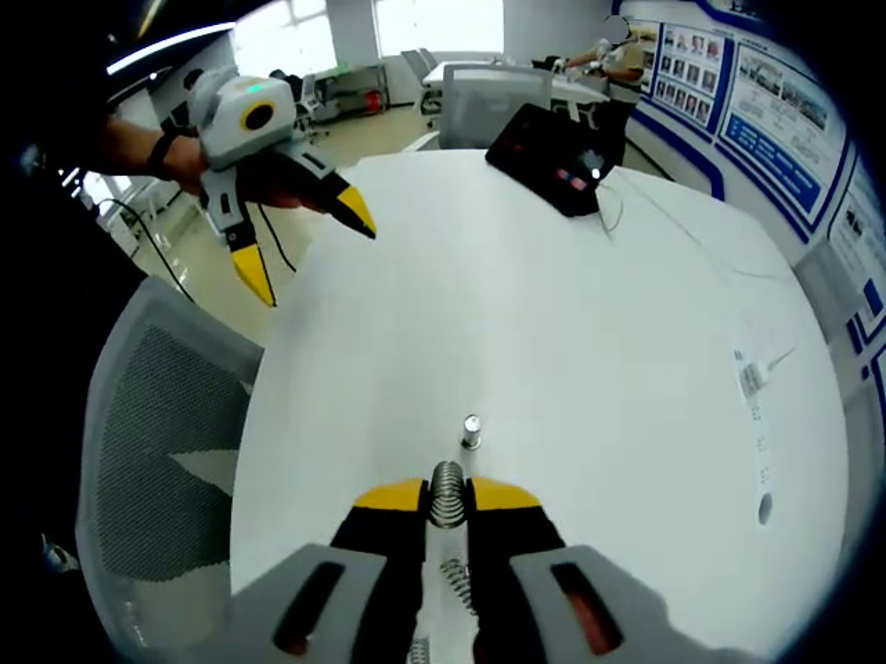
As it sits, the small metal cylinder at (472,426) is 57 mm tall.
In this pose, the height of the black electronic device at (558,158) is 104 mm.
